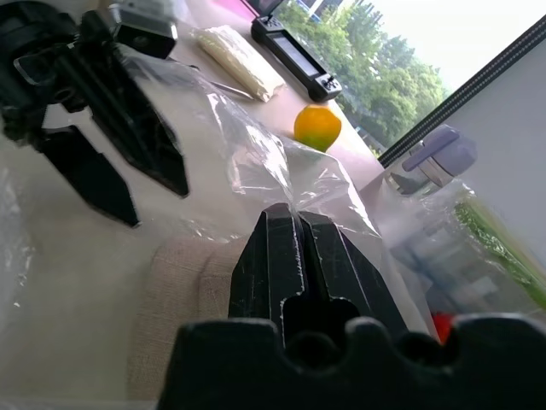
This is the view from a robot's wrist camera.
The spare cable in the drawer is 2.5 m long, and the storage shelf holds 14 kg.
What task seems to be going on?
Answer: Handling a clear plastic bag
Along the viewing direction, how far away is the surface at [97, 27], in m?
Answer: 0.146
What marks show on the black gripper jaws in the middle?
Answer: Pale scratches and worn edges
What's the camera depth reading for the soft beige-grey fabric cap at [183, 299], in m?
Answer: 0.204
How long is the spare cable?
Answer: The spare cable is 2.5 m long.
How much distance lies between the surface at [315, 260] and the soft beige-grey fabric cap at [183, 299], point to point, in m?
Answer: 0.153
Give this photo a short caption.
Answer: Two black grippers work around clear plastic near a window with trees outside.
